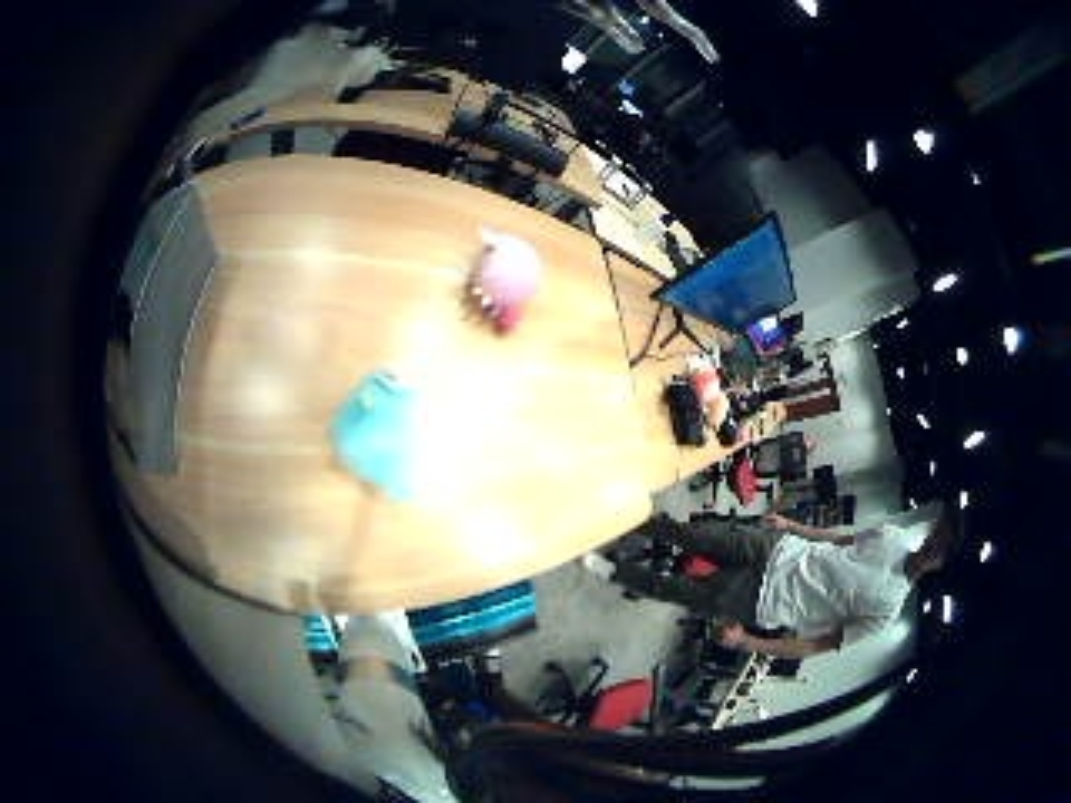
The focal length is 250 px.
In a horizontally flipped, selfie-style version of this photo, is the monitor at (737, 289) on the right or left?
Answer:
left
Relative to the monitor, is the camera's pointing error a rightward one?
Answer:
no
